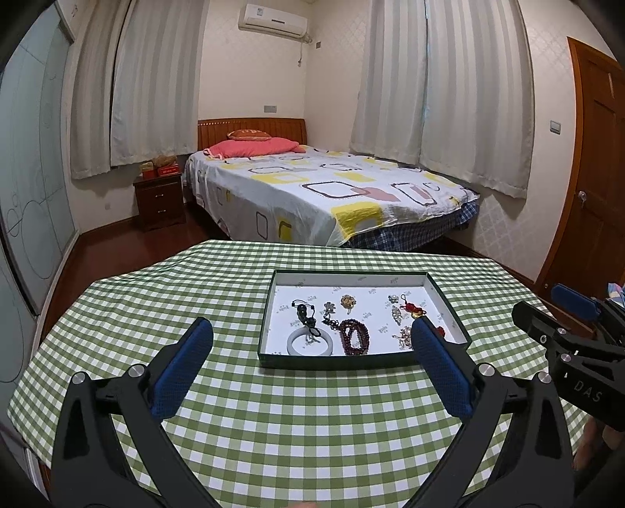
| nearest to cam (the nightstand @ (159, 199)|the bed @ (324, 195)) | The bed. |
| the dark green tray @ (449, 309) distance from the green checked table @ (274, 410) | 342 mm. |
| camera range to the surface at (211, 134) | 2119 mm. |
